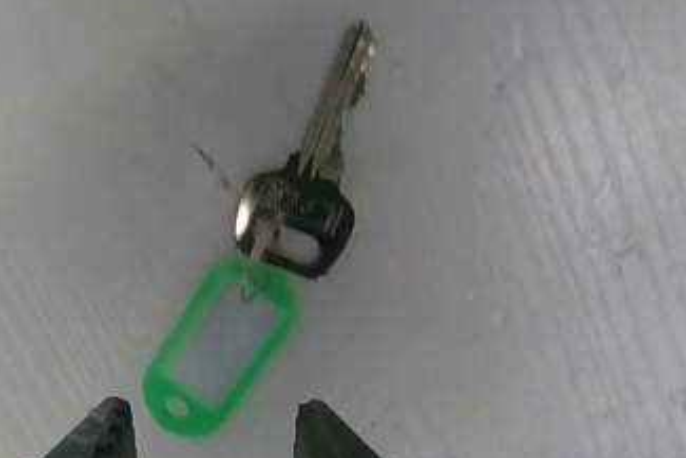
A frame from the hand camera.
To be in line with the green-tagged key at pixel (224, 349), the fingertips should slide 2 mm right.
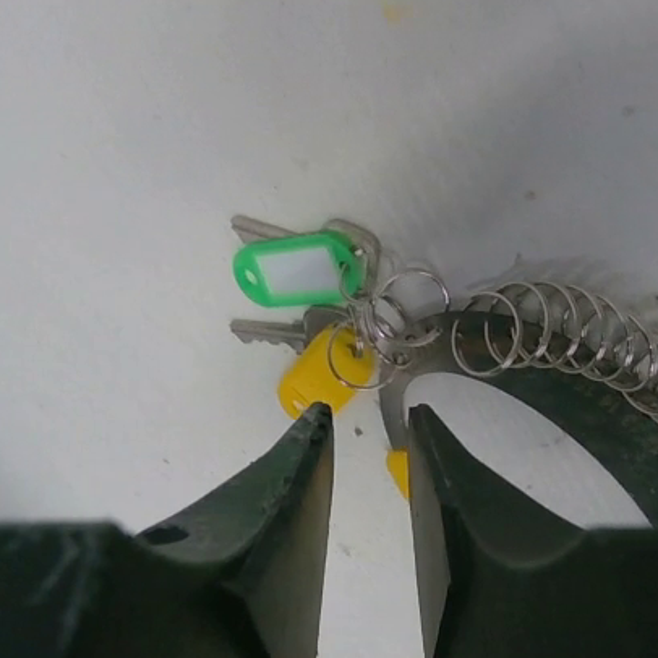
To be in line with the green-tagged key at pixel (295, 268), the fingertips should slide 24 mm left.
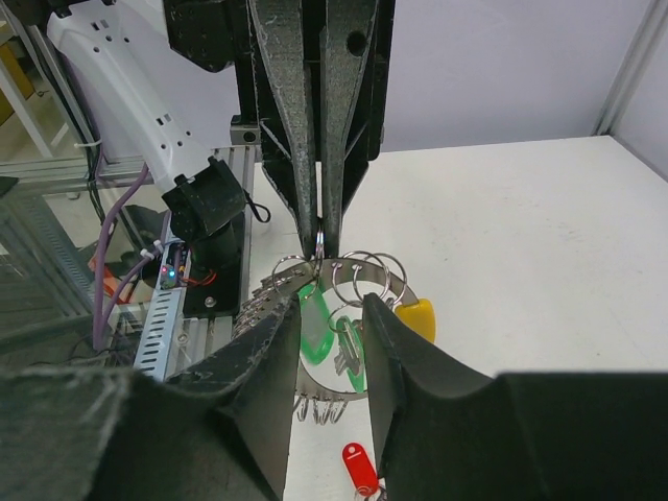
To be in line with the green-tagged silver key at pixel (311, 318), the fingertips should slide 8 mm left.
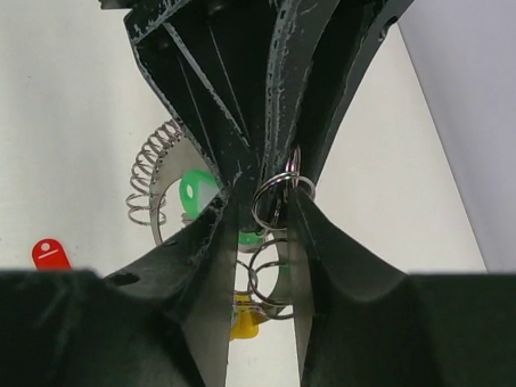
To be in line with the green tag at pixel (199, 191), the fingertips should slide 27 mm left.
